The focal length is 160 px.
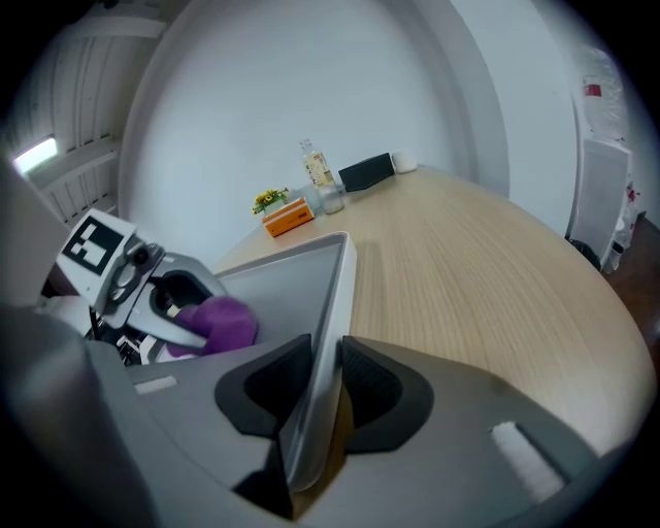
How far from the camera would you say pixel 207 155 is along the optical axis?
80.2 cm

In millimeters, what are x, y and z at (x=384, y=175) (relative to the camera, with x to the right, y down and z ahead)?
(226, -360, 585)

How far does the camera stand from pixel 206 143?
2.462ft

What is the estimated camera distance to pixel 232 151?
0.776 metres

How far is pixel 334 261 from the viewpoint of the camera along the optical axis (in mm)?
198

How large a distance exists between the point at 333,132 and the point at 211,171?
0.909 metres

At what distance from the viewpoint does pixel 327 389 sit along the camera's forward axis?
87 millimetres

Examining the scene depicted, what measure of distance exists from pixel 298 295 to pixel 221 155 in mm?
1207

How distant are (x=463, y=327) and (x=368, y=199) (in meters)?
0.412

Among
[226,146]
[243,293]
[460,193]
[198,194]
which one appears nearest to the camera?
[243,293]

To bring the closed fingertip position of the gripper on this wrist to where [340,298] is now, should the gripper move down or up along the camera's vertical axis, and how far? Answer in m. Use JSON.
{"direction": "up", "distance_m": 0.020}

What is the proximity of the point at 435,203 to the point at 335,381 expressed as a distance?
316 mm

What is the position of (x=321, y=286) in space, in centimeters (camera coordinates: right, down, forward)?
(-0.9, 2.6, 16.5)

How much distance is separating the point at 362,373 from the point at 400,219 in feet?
0.831

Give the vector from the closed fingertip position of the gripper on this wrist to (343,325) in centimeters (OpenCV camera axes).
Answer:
(1.9, 0.1, 1.9)

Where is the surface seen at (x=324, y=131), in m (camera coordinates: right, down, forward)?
(-0.029, -0.657, 0.650)

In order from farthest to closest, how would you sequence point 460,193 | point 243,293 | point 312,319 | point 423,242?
point 460,193 > point 243,293 > point 423,242 > point 312,319

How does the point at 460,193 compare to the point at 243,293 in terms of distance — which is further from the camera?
the point at 460,193

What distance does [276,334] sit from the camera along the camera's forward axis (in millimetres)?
136

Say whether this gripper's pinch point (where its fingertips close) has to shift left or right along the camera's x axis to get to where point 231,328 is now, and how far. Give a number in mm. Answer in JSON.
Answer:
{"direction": "left", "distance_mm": 79}

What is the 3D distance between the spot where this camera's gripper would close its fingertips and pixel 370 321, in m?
0.049

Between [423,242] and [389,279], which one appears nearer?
[389,279]

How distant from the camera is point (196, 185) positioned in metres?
0.963

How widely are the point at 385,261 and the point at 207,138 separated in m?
1.348

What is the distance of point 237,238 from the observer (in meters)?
1.210

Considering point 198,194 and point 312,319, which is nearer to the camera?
point 312,319

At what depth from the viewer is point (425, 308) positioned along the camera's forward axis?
0.379 feet
